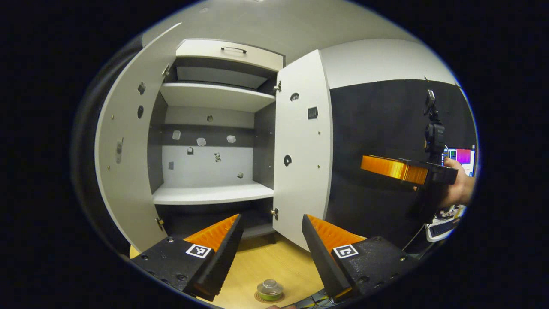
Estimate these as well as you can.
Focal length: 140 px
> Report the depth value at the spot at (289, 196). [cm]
Roughly 44.1 centimeters.
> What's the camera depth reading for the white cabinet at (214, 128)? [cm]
Roughly 64.5 centimeters.
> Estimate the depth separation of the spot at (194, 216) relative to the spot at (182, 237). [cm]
Roughly 19.0 centimeters.
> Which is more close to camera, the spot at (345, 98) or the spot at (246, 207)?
The spot at (246, 207).
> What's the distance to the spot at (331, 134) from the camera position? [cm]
Roughly 31.2 centimeters.
